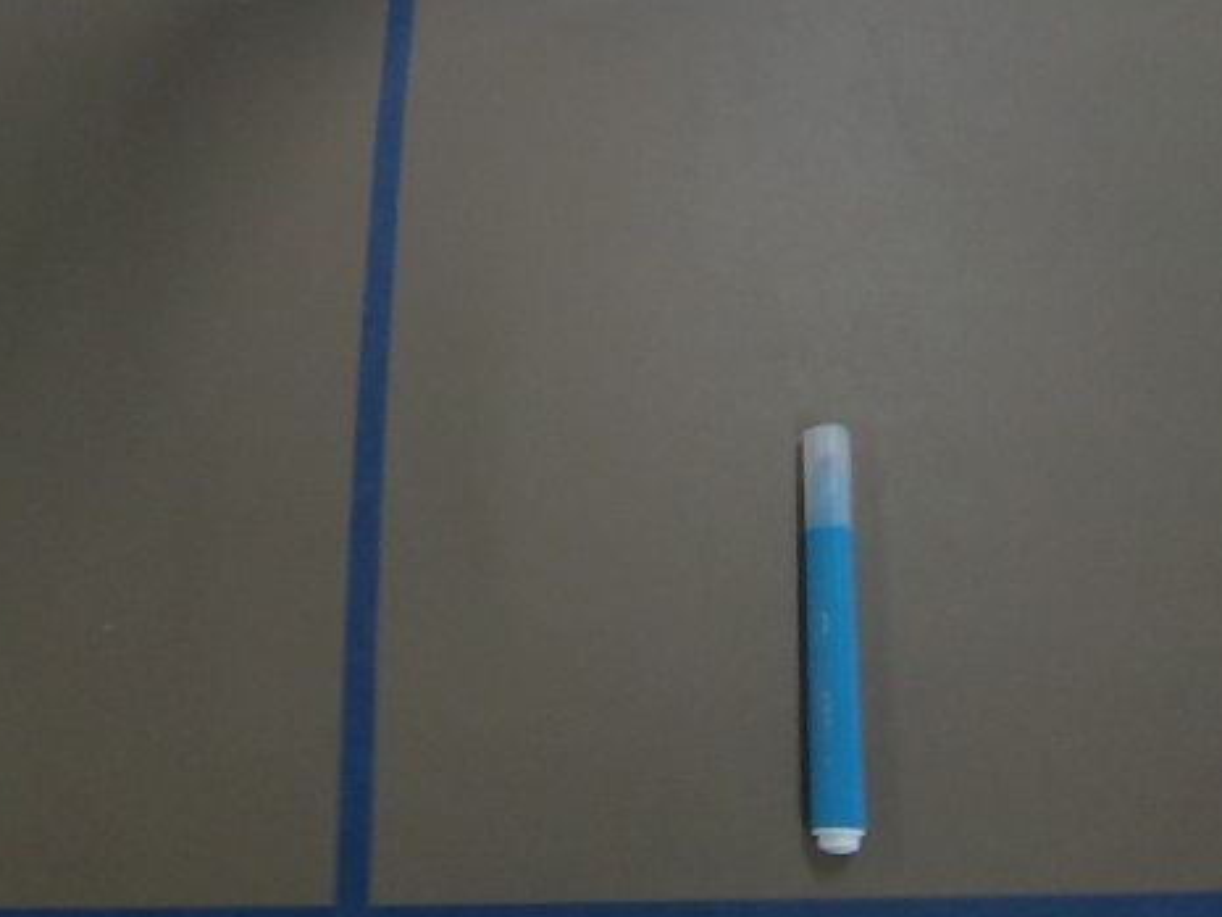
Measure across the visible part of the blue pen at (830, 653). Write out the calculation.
Real span ≈ 13.5 cm
Opposite edges: (820, 427), (840, 852)
Span in the image = √((840 - 820)² + (852 - 427)²) = 425 px
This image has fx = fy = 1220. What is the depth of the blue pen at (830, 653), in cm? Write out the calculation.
Depth = focal length · real span / span in the image = 1220 · 13.5 / 425 = 38.8 cm
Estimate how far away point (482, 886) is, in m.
0.369
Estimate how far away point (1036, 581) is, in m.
0.409
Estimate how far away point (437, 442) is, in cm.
41.9
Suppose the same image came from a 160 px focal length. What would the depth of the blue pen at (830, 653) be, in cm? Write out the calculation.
Depth = focal length · real span / span in the image = 160 · 13.5 / 425 = 5.1 cm
